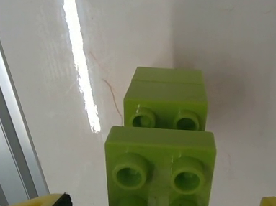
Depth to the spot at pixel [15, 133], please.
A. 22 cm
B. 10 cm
A
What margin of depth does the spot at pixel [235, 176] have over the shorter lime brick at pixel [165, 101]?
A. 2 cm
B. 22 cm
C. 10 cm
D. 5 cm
C
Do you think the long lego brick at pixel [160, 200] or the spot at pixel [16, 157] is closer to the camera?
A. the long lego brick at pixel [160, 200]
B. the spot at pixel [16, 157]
A
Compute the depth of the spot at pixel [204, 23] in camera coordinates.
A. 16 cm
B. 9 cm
A
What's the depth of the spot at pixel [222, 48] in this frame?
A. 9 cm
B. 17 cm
B
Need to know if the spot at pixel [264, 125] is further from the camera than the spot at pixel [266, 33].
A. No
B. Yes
B
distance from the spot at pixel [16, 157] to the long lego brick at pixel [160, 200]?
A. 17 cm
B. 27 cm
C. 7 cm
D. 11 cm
A
